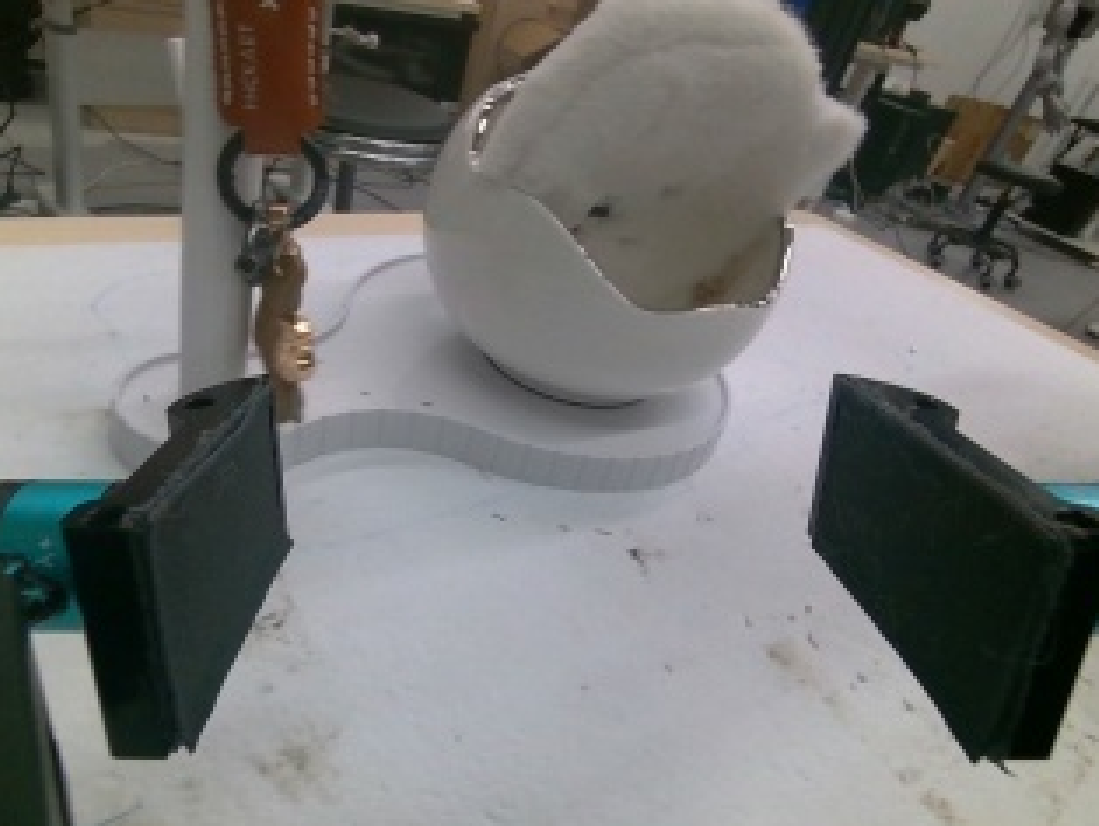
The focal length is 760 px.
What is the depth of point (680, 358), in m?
0.26
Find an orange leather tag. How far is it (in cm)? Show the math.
Position in the image: (285, 92)
Endpoints: (218, 75), (320, 75)
Apparent size = 320 - 218 = 102 px
Actual size ~ 2.4 cm
Depth = focal length * actual size / apparent size = 760 * 2.4 / 102 = 17.9 cm
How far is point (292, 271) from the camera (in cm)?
21.4
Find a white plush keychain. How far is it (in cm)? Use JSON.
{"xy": [670, 131], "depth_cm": 24.1}
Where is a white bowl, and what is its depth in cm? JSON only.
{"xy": [600, 351], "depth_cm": 25.6}
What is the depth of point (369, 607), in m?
0.21
